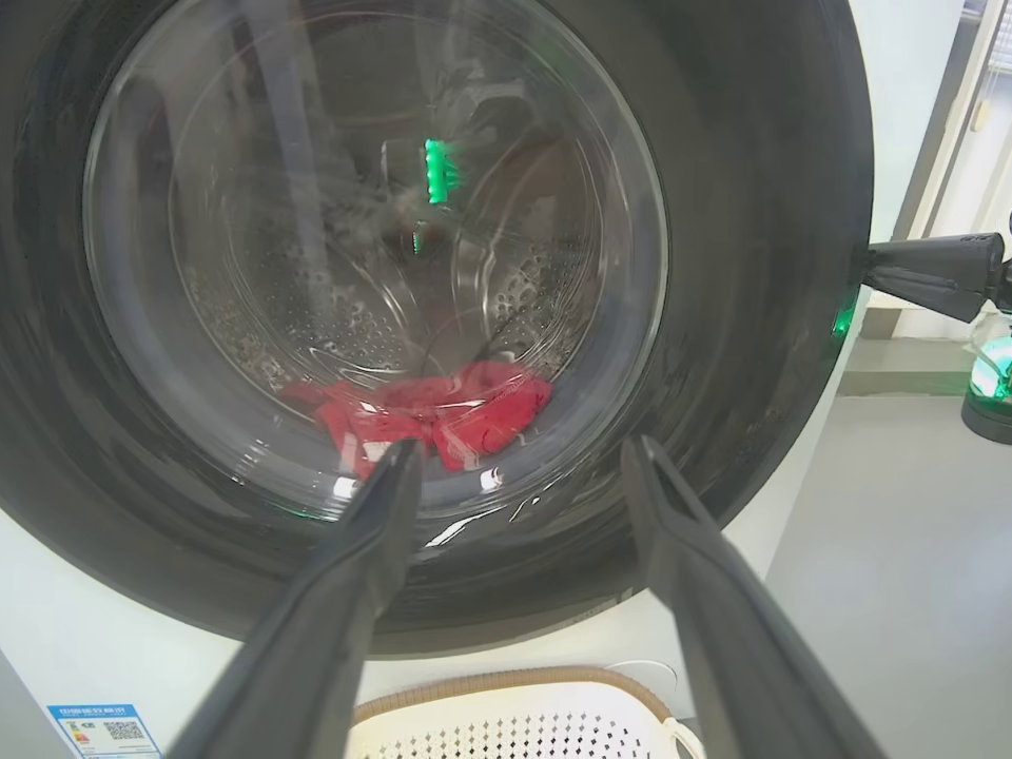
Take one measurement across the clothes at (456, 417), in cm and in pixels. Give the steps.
Actual span: about 16.2 cm
Edge pixels: (329, 432), (543, 407)
Apparent span = sqrt((543 - 329)^2 + (432 - 407)^2) = 215 px
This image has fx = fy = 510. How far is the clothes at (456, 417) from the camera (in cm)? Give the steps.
Distance from the camera = focal length * actual span / apparent span = 510 * 16.2 / 215 = 38.4 cm
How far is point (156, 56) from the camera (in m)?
0.223
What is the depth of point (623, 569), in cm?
34.2
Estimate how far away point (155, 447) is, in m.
0.294
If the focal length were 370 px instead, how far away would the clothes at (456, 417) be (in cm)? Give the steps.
Distance from the camera = focal length * actual span / apparent span = 370 * 16.2 / 215 = 27.9 cm
